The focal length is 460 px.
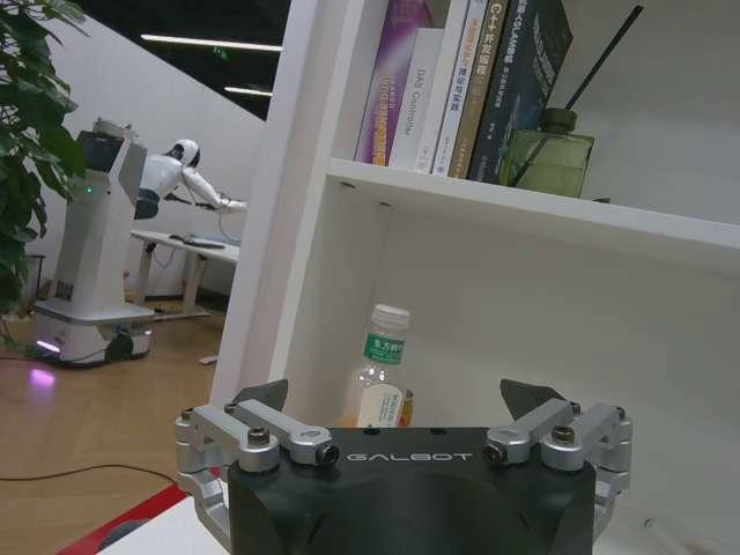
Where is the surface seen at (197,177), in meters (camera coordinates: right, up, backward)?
(-1.065, 0.646, -2.799)

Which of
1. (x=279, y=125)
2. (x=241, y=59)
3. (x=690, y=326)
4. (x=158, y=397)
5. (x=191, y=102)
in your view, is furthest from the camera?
(x=241, y=59)

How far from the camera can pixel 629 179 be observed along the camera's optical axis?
59.8 centimetres

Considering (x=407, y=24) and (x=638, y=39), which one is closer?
(x=407, y=24)

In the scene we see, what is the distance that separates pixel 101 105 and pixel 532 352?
393.2 centimetres

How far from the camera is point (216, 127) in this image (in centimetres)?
451.7

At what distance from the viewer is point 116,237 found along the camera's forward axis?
246.7 cm

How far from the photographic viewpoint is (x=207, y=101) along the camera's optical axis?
14.349 feet

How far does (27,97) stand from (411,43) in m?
1.818

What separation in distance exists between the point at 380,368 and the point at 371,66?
34.1cm

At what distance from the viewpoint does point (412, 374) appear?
696mm

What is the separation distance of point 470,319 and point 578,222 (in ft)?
0.898

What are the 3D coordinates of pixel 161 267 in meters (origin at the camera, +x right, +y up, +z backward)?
(-1.879, 0.133, -4.090)

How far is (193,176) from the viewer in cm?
279.4

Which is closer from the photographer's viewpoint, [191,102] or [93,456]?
[93,456]

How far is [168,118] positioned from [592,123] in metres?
4.178

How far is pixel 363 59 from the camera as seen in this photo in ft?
1.635

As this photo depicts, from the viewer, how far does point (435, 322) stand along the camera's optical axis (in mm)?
685

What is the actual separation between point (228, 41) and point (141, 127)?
3305 millimetres

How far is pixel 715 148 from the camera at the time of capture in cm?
56.6

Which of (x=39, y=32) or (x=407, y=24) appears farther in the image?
(x=39, y=32)

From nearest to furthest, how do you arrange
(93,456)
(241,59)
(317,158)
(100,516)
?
(317,158) → (100,516) → (93,456) → (241,59)

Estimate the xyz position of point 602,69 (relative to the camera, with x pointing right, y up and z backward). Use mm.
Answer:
(313, 286, -607)
